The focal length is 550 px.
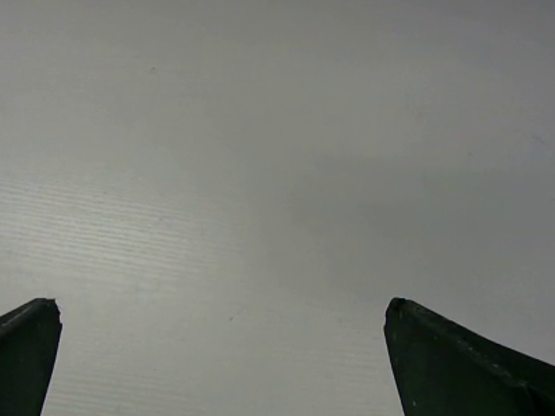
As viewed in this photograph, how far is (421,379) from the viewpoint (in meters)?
0.124

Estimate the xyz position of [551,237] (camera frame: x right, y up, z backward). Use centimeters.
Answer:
(19.2, -2.2, -40.5)

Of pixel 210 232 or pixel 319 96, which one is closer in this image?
pixel 210 232

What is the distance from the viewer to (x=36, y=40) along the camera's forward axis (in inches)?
17.59

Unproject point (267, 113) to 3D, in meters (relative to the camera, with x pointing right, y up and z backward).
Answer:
(-0.009, 0.073, -0.431)

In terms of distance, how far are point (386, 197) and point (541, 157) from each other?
0.392ft

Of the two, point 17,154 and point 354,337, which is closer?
point 354,337

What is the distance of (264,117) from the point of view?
429 millimetres

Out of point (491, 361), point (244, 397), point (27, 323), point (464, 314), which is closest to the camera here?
point (491, 361)

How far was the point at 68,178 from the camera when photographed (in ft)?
1.340

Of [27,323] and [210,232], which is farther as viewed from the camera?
[210,232]

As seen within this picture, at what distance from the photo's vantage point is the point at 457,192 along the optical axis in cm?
41.4

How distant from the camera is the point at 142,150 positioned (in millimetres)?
418

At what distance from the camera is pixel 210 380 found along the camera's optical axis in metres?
0.365

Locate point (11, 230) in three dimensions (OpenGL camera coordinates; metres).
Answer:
(-0.201, -0.017, -0.393)

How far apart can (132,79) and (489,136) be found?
10.99 inches

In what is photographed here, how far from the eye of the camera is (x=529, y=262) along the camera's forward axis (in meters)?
0.398

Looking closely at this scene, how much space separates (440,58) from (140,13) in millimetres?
247

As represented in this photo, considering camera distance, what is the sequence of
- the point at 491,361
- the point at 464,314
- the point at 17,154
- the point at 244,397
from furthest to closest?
1. the point at 17,154
2. the point at 464,314
3. the point at 244,397
4. the point at 491,361

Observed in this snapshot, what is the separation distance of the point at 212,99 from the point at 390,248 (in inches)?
6.99

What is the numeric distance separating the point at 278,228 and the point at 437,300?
12.1 cm

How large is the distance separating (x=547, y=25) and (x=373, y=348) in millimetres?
295

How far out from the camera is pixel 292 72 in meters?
0.443
